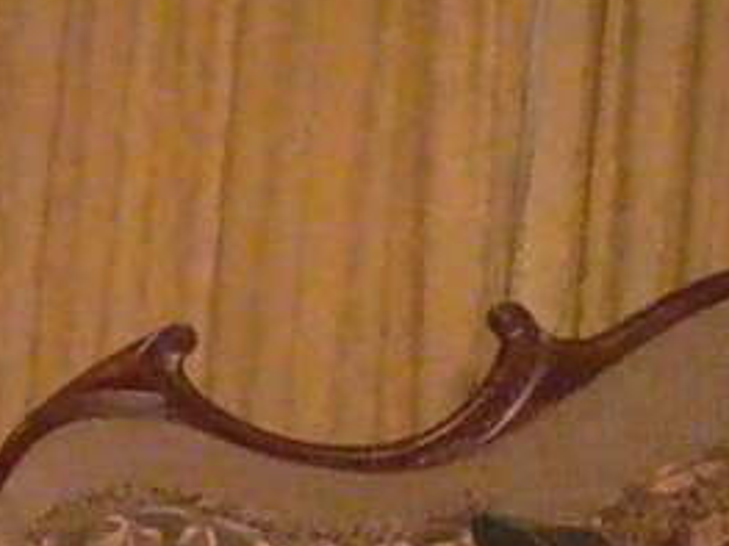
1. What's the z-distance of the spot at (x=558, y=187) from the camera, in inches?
95.7
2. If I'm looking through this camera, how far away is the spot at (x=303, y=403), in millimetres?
2410
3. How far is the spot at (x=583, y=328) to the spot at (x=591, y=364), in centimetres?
51.0
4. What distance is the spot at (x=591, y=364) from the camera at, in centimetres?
194.4
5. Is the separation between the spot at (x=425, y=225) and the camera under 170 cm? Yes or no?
no
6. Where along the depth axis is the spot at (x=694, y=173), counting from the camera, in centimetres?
249.3
